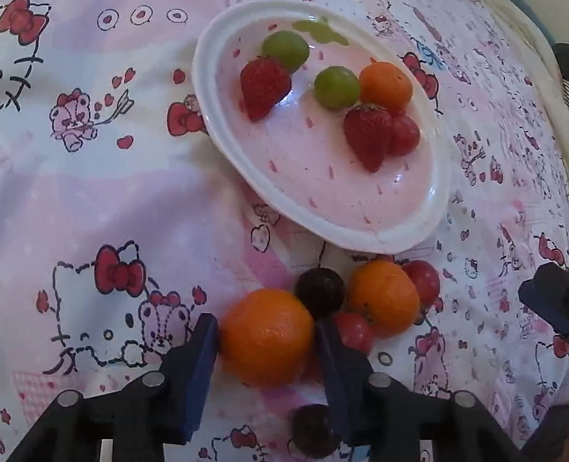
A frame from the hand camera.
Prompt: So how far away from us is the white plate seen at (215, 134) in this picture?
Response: 12.3 centimeters

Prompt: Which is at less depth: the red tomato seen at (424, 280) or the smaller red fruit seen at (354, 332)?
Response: The smaller red fruit

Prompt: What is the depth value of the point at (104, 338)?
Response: 9.8 centimeters

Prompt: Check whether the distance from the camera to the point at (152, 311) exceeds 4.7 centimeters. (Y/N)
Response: Y

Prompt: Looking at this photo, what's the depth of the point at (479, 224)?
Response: 21.7 centimeters

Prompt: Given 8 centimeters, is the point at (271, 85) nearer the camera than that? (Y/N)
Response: N

